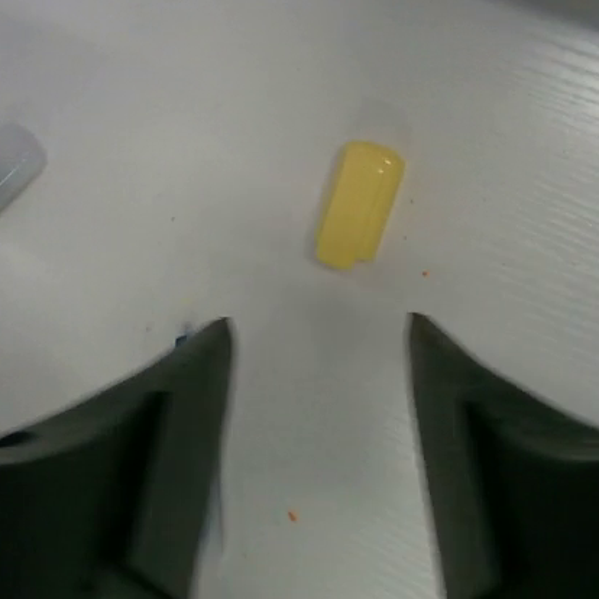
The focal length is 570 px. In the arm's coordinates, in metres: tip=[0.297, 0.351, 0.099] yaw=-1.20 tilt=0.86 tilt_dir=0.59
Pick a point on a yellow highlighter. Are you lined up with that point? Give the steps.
Yellow highlighter: at (371, 171)
Spot straight below the gripper: (374, 298)
Offset right in the picture ≈ 0.003 m
Offset up in the picture ≈ 0.046 m
Picture right, in the arm's axes = (cos(yaw), sin(yaw)) = (cos(-1.20), sin(-1.20)) = (0.362, -0.932)
Picture up, in the arm's axes = (-sin(yaw), cos(yaw)) = (0.932, 0.362)
Move = offset right × picture right + offset up × picture up = 0.003 × (0.362, -0.932) + 0.046 × (0.932, 0.362) = (0.044, 0.014) m
Target = tip + move = (0.297, 0.351) + (0.044, 0.014) = (0.341, 0.365) m
Length of the move = √(0.044² + 0.014²) = 0.046 m
Lined up (within 0.02 m)? 0.046 ≥ 0.02, so no
